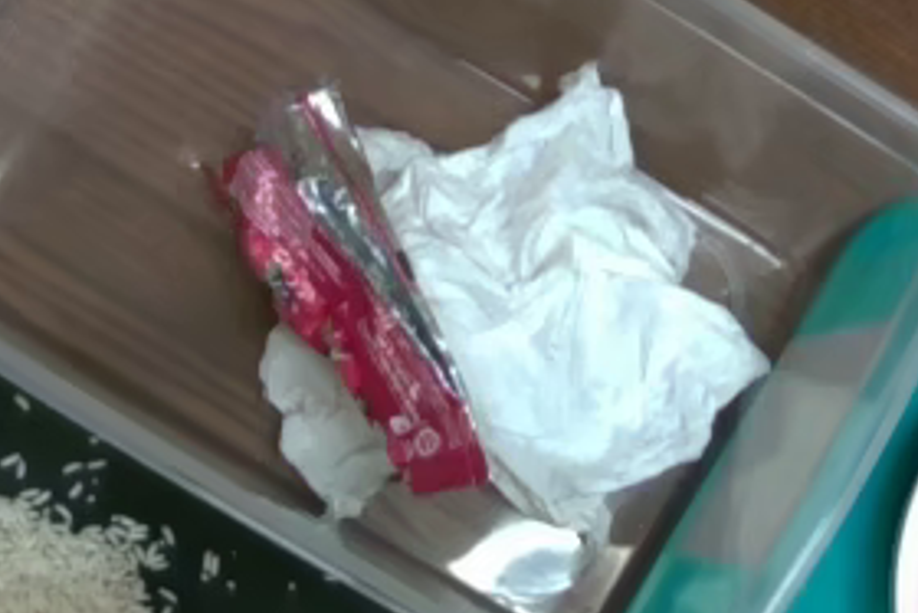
[request] Edge to edge, how wide is the red wrapper at pixel <316, 240>?
[reply] Roughly 3.8 cm
[request] The red wrapper at pixel <316, 240>: how long?
[reply] Roughly 12.4 cm
